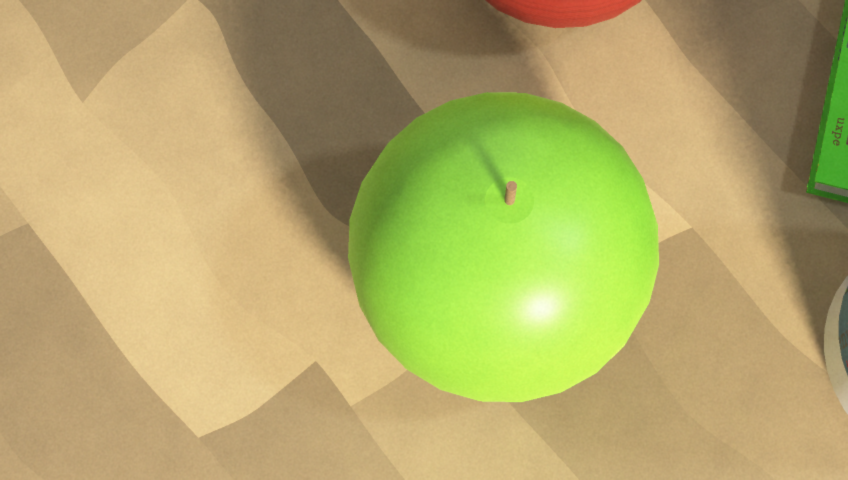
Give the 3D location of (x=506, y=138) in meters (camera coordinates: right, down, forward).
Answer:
(0.020, -0.025, 0.326)

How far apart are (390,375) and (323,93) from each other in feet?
0.297

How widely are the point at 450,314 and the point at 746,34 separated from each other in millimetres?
155

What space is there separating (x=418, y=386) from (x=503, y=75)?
0.329 feet

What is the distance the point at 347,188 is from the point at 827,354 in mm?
147

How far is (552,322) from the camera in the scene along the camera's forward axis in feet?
1.049

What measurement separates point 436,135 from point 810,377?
5.32 inches

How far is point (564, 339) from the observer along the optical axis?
32.3cm

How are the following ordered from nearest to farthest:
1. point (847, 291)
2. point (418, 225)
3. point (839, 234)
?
point (418, 225), point (847, 291), point (839, 234)

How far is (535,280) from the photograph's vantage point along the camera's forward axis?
0.316 metres

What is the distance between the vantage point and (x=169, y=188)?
401 millimetres

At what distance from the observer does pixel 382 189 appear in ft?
1.093

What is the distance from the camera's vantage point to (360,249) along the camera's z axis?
337 mm

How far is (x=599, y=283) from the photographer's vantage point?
32.1cm

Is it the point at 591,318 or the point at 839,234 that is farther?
the point at 839,234

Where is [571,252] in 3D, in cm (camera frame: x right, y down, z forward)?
(3.5, 0.3, 31.8)

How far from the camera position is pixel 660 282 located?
39.0 centimetres

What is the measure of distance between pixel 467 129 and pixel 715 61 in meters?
0.117

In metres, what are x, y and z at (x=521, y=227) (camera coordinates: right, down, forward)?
(0.023, -0.003, 0.317)

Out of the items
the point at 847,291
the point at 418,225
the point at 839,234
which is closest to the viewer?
the point at 418,225

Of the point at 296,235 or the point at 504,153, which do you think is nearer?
the point at 504,153

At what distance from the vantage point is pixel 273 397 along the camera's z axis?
0.381m

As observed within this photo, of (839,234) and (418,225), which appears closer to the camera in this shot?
(418,225)
